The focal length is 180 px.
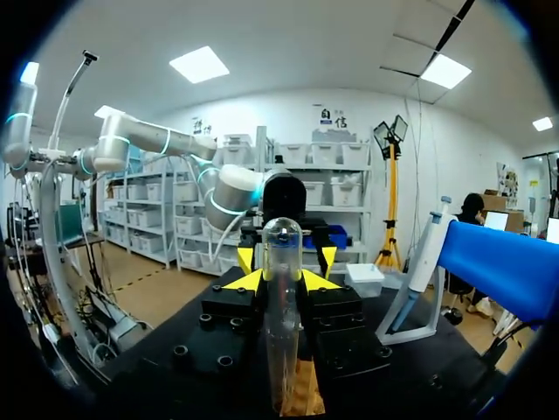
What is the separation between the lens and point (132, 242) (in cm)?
239.3

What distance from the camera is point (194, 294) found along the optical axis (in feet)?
5.37

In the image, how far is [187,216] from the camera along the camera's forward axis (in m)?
2.05

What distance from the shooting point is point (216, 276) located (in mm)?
2120

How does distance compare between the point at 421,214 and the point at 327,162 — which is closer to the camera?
the point at 327,162

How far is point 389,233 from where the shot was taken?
157.8cm

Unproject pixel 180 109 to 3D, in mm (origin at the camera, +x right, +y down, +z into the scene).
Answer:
(-1891, -1735, 2685)

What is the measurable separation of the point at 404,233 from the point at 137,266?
383.3cm

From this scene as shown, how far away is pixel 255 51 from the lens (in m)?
1.52

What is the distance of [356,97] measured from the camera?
2153 mm

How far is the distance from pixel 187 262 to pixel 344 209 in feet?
6.53

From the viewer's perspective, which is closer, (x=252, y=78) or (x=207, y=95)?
(x=252, y=78)

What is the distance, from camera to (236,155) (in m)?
2.02

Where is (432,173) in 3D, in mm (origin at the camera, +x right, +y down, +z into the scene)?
(2149, -440, 1978)

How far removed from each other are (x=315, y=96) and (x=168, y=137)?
2.33m

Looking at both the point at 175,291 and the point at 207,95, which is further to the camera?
the point at 207,95

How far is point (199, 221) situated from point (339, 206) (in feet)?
5.54
